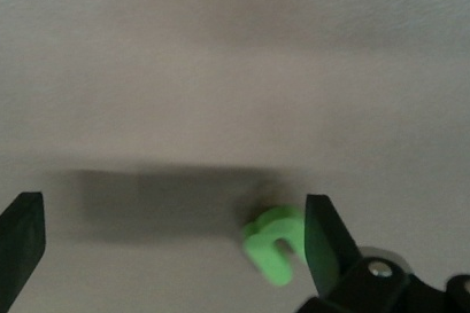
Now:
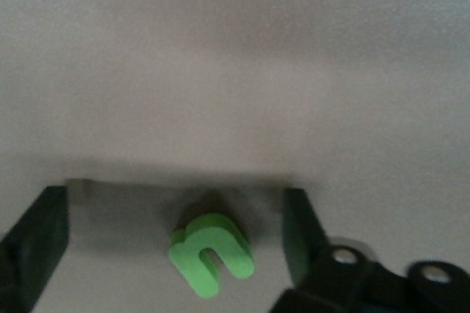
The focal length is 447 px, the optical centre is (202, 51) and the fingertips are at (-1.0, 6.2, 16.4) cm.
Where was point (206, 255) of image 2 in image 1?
[279, 245]
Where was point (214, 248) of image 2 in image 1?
[286, 238]
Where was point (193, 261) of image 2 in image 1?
[267, 252]
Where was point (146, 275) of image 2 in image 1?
[219, 267]
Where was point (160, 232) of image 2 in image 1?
[231, 224]
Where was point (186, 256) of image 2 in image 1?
[261, 246]
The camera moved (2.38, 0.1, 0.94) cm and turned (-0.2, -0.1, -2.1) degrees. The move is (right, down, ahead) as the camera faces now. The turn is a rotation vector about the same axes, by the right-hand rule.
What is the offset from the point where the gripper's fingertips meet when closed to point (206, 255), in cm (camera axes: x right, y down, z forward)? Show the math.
Match in image 1: (279, 245)
Lens distortion: small
Without the rotation = (279, 245) rotated by (0.2, 0.1, 2.1) degrees = (273, 246)
Disparity in x = 273 - 206 = 67 px
Pixels from centre = 273 - 202 = 71 px
Depth = (focal length × move right - pixels from centre × move ahead) / disparity = (447 × 2.38 - 71 × 0.94) / 67 = (1063.86 - 66.74) / 67 = 997.12 / 67 = 14.9 cm
Right of the camera = (x - centre x) × depth / focal length = (206 - 202) × 14.9 / 447 = 0.1 cm
Down from the camera = (y - centre y) × depth / focal length = (255 - 51) × 14.9 / 447 = 6.8 cm
Offset = (right, down, depth) - fingertips = (0.1, 6.8, 14.9) - (-1.0, 6.2, 16.4) = (1.1, 0.6, -1.5) cm
Between the fingers? yes
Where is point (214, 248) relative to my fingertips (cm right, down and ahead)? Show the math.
Match in image 1: (286, 238)
Lens distortion: small
Without the rotation = (286, 238) rotated by (0.2, 0.1, 2.1) degrees = (280, 239)
Disparity in x = 280 - 214 = 66 px
Pixels from centre = 280 - 202 = 78 px
Depth = (focal length × move right - pixels from centre × move ahead) / disparity = (447 × 2.38 - 78 × 0.94) / 66 = (1063.86 - 73.32) / 66 = 990.54 / 66 = 15.0 cm
Right of the camera = (x - centre x) × depth / focal length = (214 - 202) × 15.0 / 447 = 0.4 cm
Down from the camera = (y - centre y) × depth / focal length = (248 - 51) × 15.0 / 447 = 6.6 cm
Offset = (right, down, depth) - fingertips = (0.4, 6.6, 15.0) - (-1.0, 6.2, 16.4) = (1.4, 0.4, -1.4) cm
Between the fingers? yes
